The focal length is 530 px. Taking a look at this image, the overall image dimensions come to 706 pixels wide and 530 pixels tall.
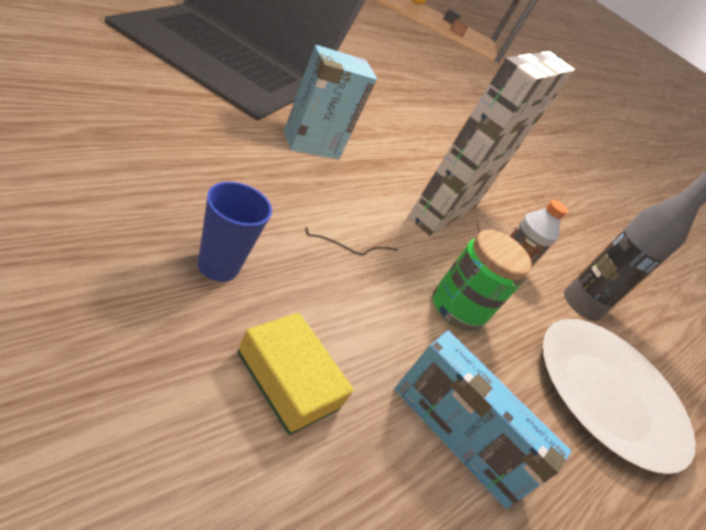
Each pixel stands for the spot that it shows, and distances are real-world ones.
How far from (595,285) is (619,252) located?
0.07 meters

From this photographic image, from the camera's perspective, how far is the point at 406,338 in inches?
26.67

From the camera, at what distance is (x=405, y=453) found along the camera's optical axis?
1.821 ft

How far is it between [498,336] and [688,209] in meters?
0.33

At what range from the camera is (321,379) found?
1.730 feet

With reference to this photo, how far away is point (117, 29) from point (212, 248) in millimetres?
580

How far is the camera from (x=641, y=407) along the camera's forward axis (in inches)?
30.27

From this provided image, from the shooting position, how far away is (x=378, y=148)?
101.5 centimetres

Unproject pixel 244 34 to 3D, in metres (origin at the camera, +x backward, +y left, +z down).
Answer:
(-1.076, 0.222, -0.470)

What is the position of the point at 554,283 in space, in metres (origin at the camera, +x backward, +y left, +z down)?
(-0.926, -0.354, 0.032)

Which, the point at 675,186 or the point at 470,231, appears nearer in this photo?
the point at 470,231

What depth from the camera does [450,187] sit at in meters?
0.81

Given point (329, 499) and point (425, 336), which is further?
point (425, 336)

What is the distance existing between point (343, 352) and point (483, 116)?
0.39 metres

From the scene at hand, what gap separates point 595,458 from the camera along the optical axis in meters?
0.66

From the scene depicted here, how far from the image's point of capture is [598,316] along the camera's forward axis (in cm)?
88.2

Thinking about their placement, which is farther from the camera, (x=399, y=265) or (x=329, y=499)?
(x=399, y=265)

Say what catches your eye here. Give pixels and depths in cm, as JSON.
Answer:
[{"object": "laptop", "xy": [242, 44], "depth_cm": 106.1}, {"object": "plate", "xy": [619, 395], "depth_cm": 76.8}, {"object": "box", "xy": [490, 137], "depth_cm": 75.2}, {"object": "sponge", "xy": [293, 372], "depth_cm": 51.9}]
